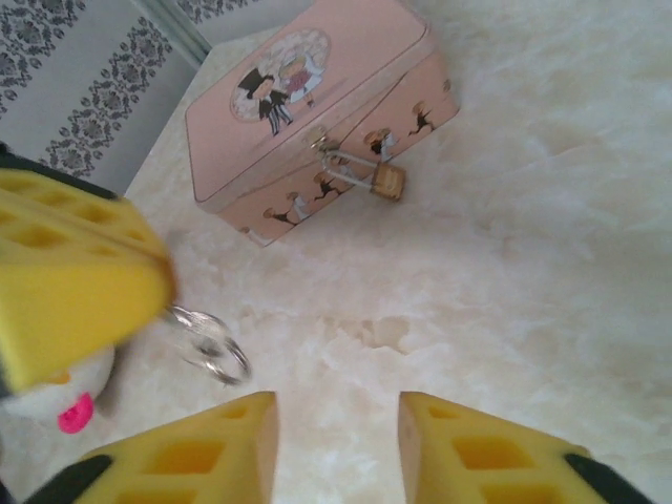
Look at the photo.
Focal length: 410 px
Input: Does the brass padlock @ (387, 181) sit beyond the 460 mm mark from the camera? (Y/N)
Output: N
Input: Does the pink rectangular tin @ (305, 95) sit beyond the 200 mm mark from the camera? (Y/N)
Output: Y
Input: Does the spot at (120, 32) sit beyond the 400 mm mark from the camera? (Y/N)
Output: Y
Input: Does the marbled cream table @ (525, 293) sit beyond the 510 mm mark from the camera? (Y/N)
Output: N
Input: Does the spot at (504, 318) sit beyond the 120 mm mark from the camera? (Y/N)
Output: Y
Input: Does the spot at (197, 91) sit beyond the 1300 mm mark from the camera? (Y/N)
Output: N
